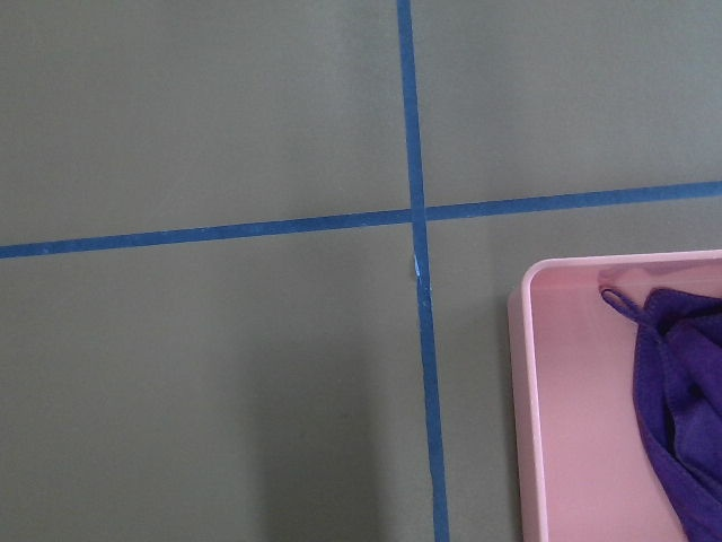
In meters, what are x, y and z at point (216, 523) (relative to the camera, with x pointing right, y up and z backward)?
(-0.105, -0.183, -0.375)

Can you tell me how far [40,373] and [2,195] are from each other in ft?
0.478

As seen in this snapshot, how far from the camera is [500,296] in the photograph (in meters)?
0.369

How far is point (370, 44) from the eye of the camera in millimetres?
394

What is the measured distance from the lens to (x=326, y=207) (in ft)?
1.271

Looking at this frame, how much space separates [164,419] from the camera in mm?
387

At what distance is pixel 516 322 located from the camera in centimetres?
30.8

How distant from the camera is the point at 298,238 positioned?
388mm

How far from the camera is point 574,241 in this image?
1.201 ft

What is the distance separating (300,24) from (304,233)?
0.532ft

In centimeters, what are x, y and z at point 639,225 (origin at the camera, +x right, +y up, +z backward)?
(19.2, 3.1, -36.2)

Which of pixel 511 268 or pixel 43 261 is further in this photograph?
pixel 43 261

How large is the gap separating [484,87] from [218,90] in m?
0.202

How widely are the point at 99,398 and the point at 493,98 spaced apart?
1.209ft

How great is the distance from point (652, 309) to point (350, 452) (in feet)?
0.752

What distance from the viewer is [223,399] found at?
38.3 centimetres

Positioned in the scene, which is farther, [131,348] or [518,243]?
[131,348]

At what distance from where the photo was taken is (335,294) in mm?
381

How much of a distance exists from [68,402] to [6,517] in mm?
100

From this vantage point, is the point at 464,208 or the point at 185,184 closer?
the point at 464,208

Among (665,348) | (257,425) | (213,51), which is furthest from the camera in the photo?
(213,51)

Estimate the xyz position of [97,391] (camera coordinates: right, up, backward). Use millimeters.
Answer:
(-201, -92, -395)

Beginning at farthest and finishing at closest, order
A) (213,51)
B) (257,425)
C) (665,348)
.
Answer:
(213,51) > (257,425) > (665,348)
